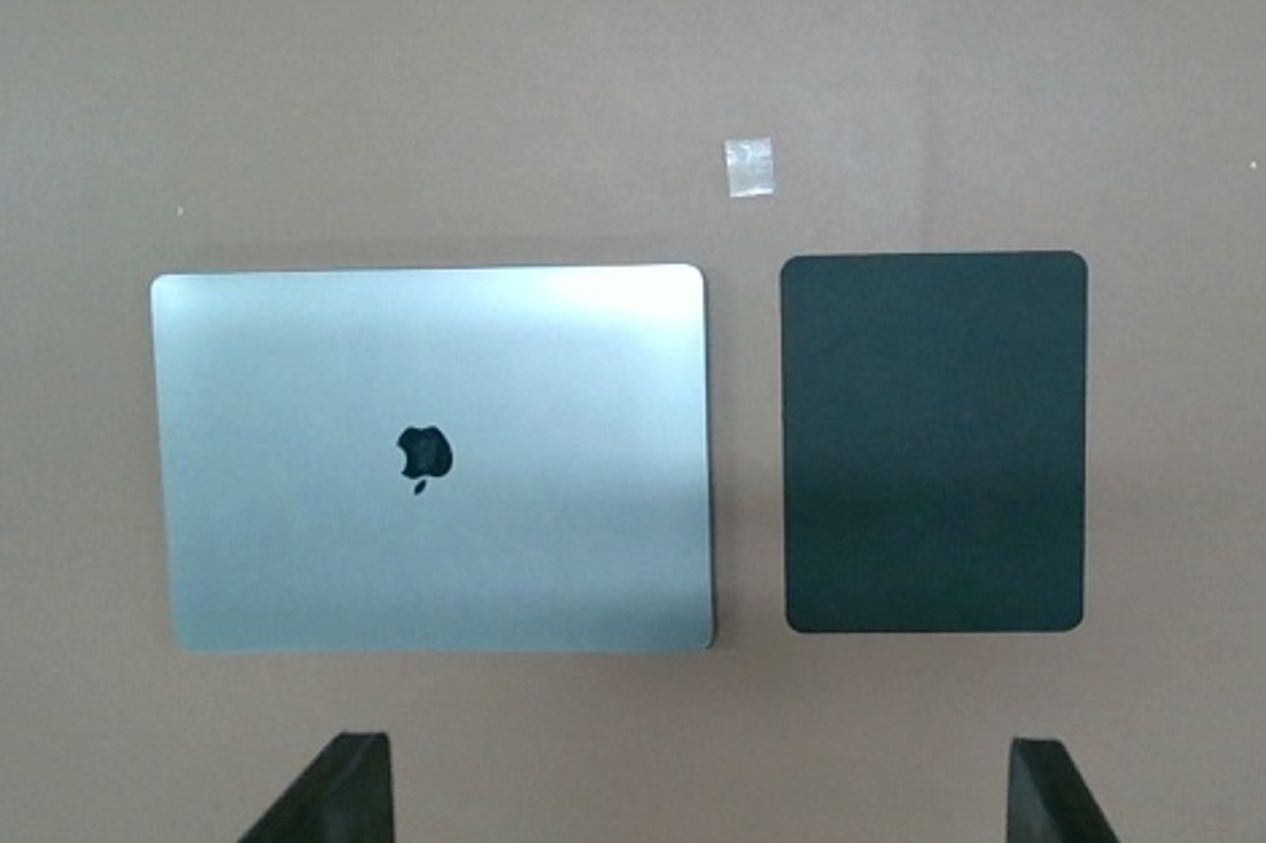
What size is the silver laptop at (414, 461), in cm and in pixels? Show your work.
Physical span ≈ 30.4 cm
Opposite edges: (163, 467), (707, 456)
Span in pixels = √((707 - 163)² + (467 - 456)²) = 544 px
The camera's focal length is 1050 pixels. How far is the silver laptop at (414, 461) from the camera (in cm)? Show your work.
Depth = focal length · physical span / span in pixels = 1050 · 30.4 / 544 = 58.7 cm
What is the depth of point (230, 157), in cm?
56.8
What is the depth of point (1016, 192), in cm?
55.4
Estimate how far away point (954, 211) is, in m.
0.56
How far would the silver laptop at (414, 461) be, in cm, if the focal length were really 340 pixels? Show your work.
Depth = focal length · physical span / span in pixels = 340 · 30.4 / 544 = 19.0 cm
